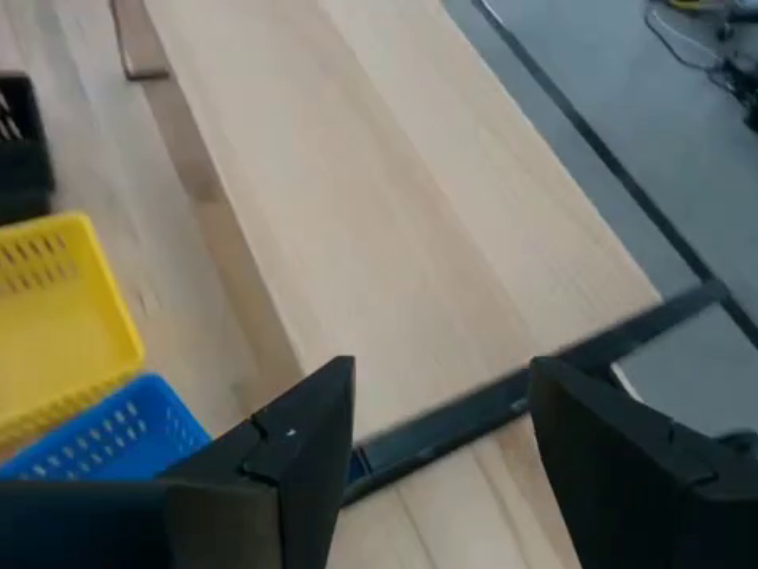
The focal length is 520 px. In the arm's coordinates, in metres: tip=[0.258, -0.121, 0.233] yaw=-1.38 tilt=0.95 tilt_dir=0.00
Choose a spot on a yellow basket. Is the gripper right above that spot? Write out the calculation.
Yellow basket: at (15, 344)
Spot straight below the gripper: (370, 459)
Error right in the image ≈ -0.192 m
Error up in the image ≈ 0.099 m
Image right, in the arm's axes = (cos(yaw), sin(yaw)) = (cos(-1.38), sin(-1.38)) = (0.190, -0.982)
Image up, in the arm's axes = (-sin(yaw), cos(yaw)) = (0.982, 0.190)
Move = error right × image right + error up × image up = -0.192 × (0.190, -0.982) + 0.099 × (0.982, 0.190) = (0.061, 0.207) m
Target = tip + move = (0.258, -0.121) + (0.061, 0.207) = (0.319, 0.086) m
Length of the move = √(0.061² + 0.207²) = 0.216 m
Lined up (within 0.02 m)? 0.216 ≥ 0.02, so no
